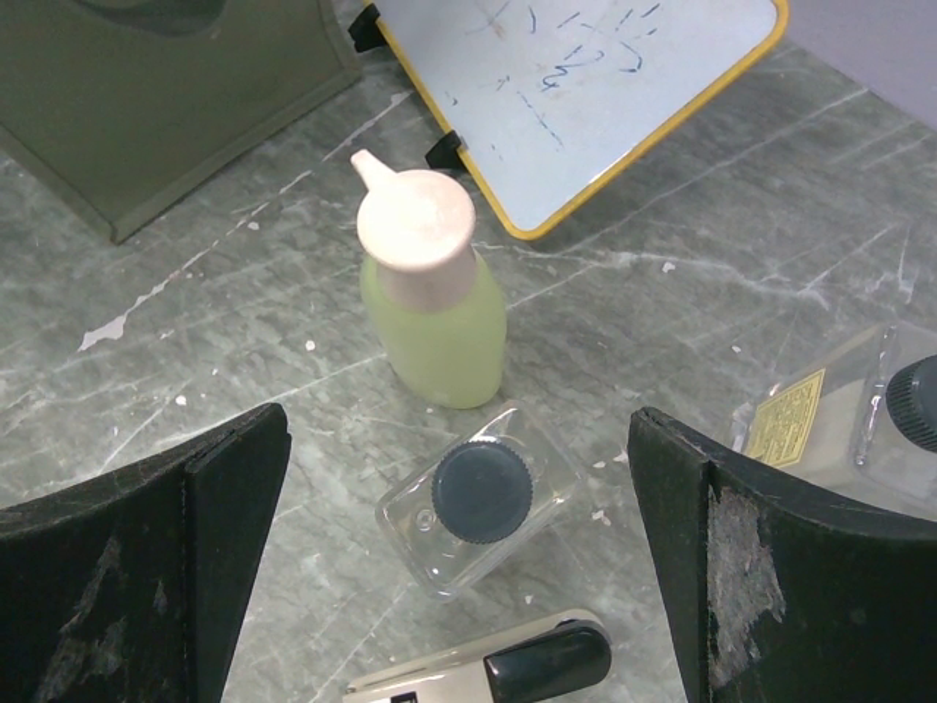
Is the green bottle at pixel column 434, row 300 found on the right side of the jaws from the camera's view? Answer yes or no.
No.
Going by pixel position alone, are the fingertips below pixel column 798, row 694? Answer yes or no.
No.
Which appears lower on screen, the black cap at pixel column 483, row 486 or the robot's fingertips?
The black cap at pixel column 483, row 486.
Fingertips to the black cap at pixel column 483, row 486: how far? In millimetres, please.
58 millimetres.
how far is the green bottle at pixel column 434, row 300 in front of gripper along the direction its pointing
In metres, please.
0.095 metres.
